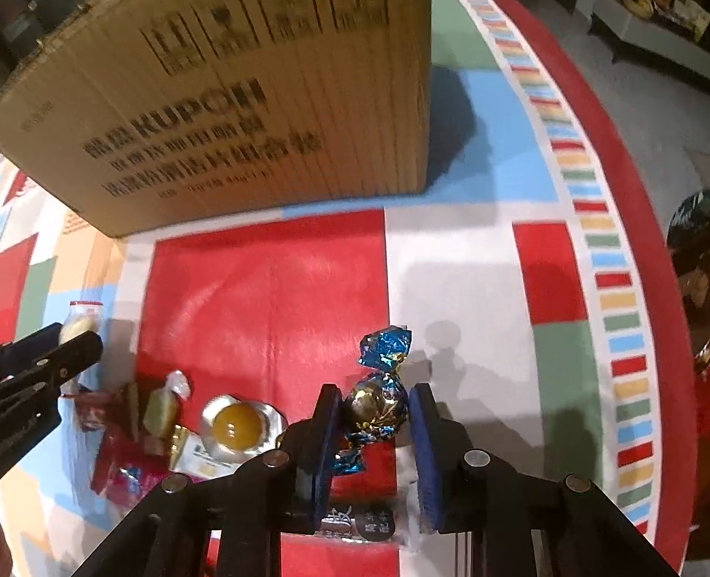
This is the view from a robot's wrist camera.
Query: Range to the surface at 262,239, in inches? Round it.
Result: 8
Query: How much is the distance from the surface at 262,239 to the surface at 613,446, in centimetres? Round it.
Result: 23
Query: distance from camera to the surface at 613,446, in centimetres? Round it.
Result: 13
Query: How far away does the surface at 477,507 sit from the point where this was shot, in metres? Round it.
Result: 0.06
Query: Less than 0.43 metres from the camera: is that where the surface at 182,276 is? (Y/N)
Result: Y.
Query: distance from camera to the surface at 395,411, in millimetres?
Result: 115
